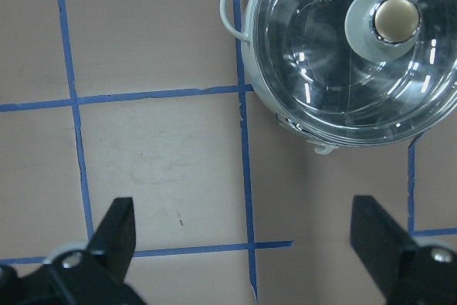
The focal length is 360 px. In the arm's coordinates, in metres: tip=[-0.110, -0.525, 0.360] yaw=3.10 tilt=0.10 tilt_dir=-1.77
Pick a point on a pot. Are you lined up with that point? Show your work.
Pot: pixel (347, 36)
Where the gripper would land: (226, 118)
Gap right in the picture ≈ 0.111 m
Gap up in the picture ≈ 0.093 m
Picture right, in the arm's axes = (cos(yaw), sin(yaw)) = (cos(3.10), sin(3.10)) = (-0.999, 0.042)
Picture up, in the arm's axes = (-sin(yaw), cos(yaw)) = (-0.042, -0.999)
Move = gap right × picture right + gap up × picture up = 0.111 × (-0.999, 0.042) + 0.093 × (-0.042, -0.999) = (-0.115, -0.088) m
New position = tip + move = (-0.110, -0.525) + (-0.115, -0.088) = (-0.225, -0.613) m
Length of the move = √((-0.115)² + (-0.088)²) = 0.145 m
Lined up (within 0.02 m)? 0.145 ≥ 0.02, so no
